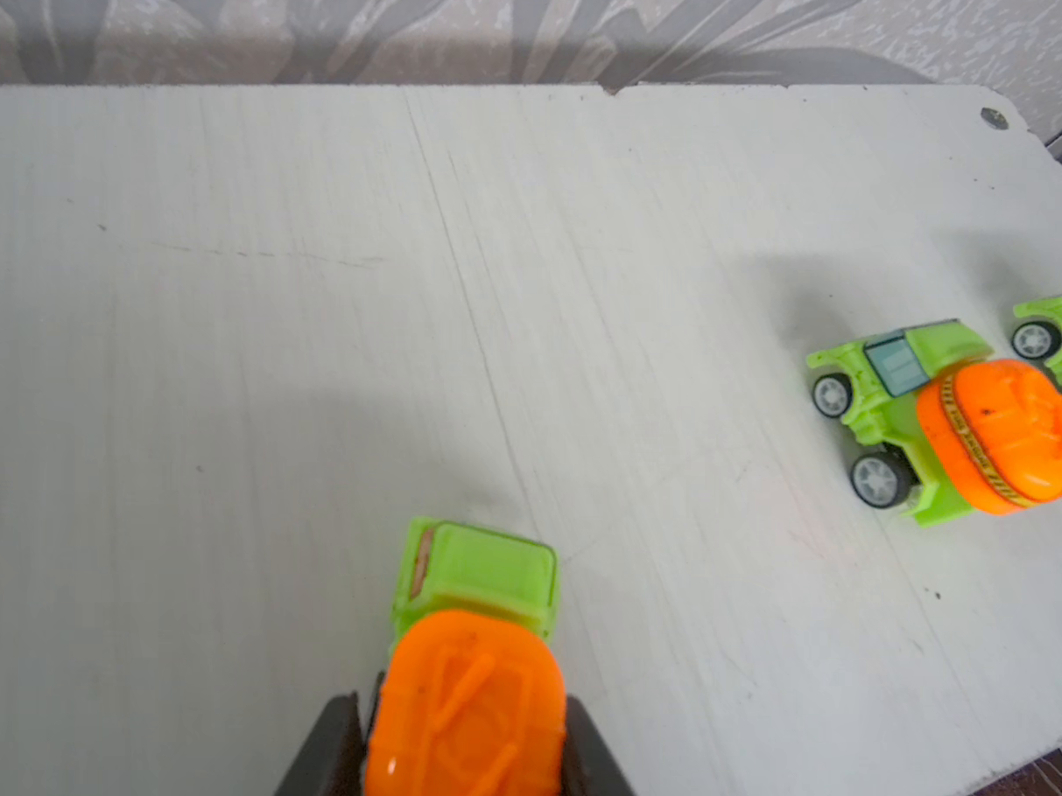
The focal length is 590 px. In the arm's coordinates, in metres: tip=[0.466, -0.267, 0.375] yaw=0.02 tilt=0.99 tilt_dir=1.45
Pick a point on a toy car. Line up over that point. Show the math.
Toy car: pixel (966, 426)
Going straight down, the gripper lands at: (458, 737)
Offset right in the image: about 0.106 m
Offset up in the image: about 0.054 m
Image right, in the arm's axes = (cos(yaw), sin(yaw)) = (cos(0.02), sin(0.02)) = (1.000, 0.020)
Image up, in the arm's axes = (-sin(yaw), cos(yaw)) = (-0.020, 1.000)
Move = offset right * image right + offset up * image up = 0.106 * (1.000, 0.020) + 0.054 * (-0.020, 1.000) = (0.105, 0.056) m
Goal = tip + move = (0.466, -0.267) + (0.105, 0.056) = (0.571, -0.211) m
Length of the move = sqrt(0.105^2 + 0.056^2) = 0.119 m
Lined up already (within 0.02 m)? 0.119 >= 0.02, so no
